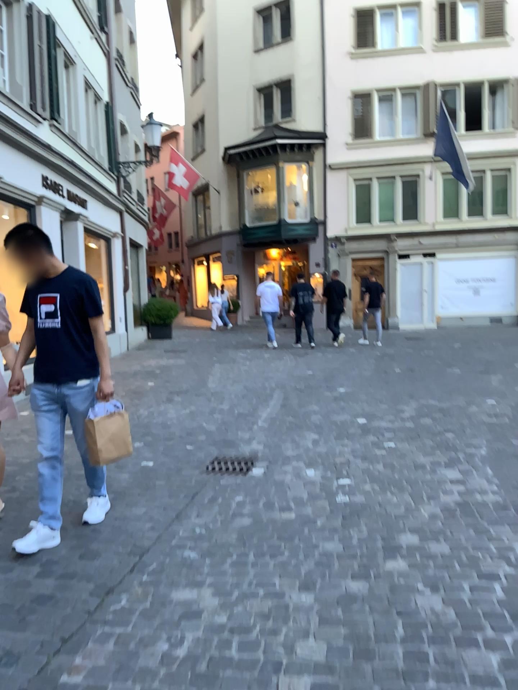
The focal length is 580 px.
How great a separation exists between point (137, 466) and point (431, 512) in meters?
2.25

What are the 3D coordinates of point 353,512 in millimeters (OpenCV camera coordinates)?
(557, 1019, 3365)

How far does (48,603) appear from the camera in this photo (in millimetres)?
2480

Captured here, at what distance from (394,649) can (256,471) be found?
232cm

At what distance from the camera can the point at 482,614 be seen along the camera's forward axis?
2.26 meters

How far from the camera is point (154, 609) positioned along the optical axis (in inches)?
95.5

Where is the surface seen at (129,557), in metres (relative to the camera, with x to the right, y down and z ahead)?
(-0.65, 1.11, 2.91)

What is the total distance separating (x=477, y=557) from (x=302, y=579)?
847 millimetres

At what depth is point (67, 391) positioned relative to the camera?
3188 millimetres

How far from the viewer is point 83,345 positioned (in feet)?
10.4

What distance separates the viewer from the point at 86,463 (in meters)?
3.16

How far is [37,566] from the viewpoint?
2814 millimetres

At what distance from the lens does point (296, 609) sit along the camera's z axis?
2355 millimetres

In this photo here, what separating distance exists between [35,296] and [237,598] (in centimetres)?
189

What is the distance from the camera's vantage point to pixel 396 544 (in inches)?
115

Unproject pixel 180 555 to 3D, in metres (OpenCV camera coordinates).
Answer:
(-0.39, 1.11, 2.93)
